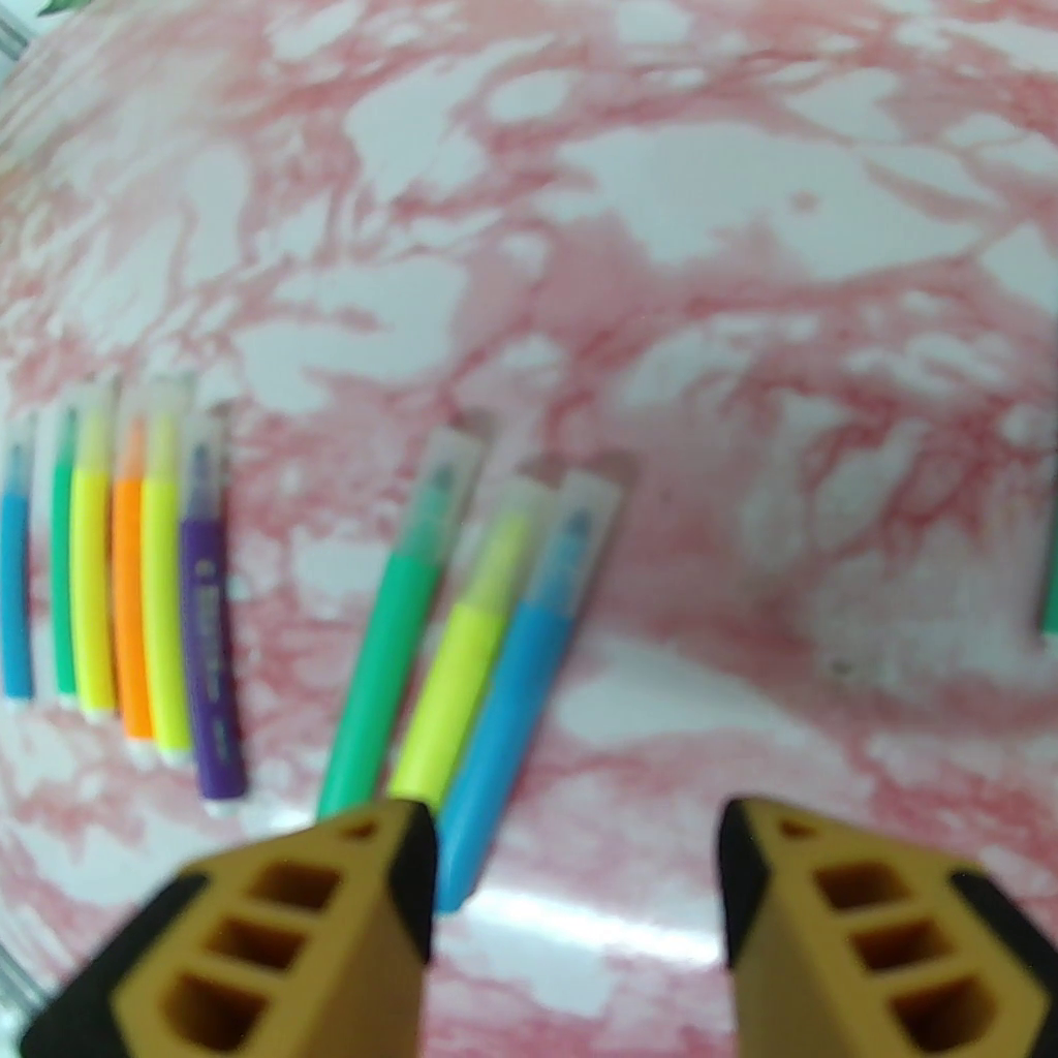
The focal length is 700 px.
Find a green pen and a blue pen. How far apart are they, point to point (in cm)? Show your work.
Green pen: pixel (452, 457), depth ≈ 19.0 cm
Blue pen: pixel (539, 633), depth ≈ 16.9 cm
Difference in the image plane ≈ 5.2 cm
Depth difference = 19.0 - 16.9 = 2.1 cm
Distance = √(difference in the image plane² + depth difference²) = √(5.2² + 2.1²) = 5.6 cm
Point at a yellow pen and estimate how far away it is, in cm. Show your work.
Location: (470, 645)
Edges: (445, 630), (498, 650)
Apparent size = √((498 - 445)² + (650 - 630)²) = 57 px
Real size ≈ 1.5 cm
Depth = focal length × real size / apparent size = 700 × 1.5 / 57 = 18.4 cm
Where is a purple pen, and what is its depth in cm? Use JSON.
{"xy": [204, 608], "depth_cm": 19.2}
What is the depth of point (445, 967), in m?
0.170
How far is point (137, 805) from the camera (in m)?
0.200
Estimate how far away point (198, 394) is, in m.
0.219
